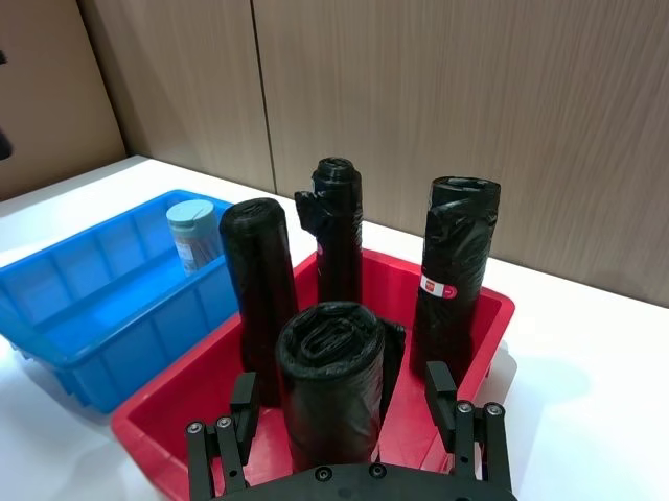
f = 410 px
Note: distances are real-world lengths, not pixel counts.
Going straight from pixel (511,253) to pixel (79,97) covers 76.1 cm.
Going straight from pixel (398,164) to pixel (218,310) covers 27.4 cm.
Going straight from pixel (257,84) to pixel (428,70) covers 25.3 cm.
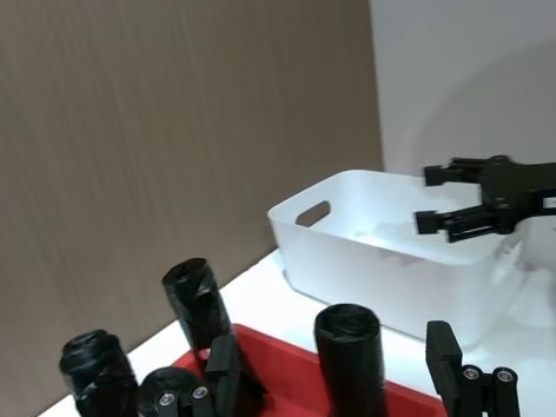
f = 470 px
Going straight from pixel (275,42) to pixel (21,10) covers 35.3 cm.
Going straight from pixel (346,107) to pixel (97,323) covers 55.8 cm.
Going straight from pixel (365,159) to pixel (55,304) covers 62.6 cm.
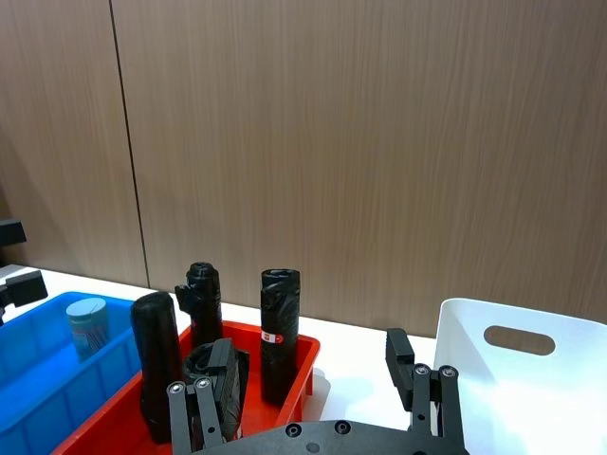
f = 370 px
Going straight from pixel (59,391) to pixel (149,280) covers 36.8 cm.
Going straight from pixel (186,220) to pixel (565,158) covers 58.3 cm.
Going straight from pixel (249,230) to pixel (549,424) covers 48.4 cm.
